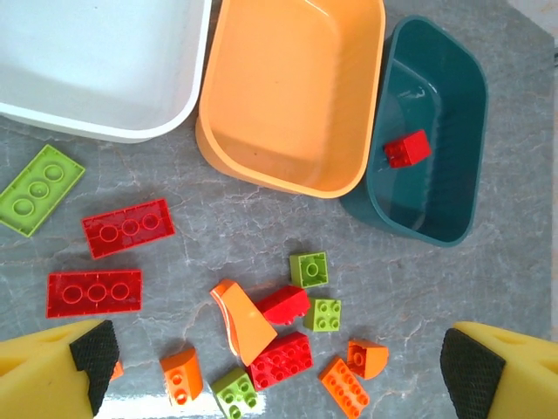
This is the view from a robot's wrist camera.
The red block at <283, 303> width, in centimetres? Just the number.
4.6
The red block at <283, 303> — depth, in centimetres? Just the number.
31.3
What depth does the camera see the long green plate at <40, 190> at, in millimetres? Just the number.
254
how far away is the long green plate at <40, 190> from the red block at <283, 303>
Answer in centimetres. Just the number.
21.7
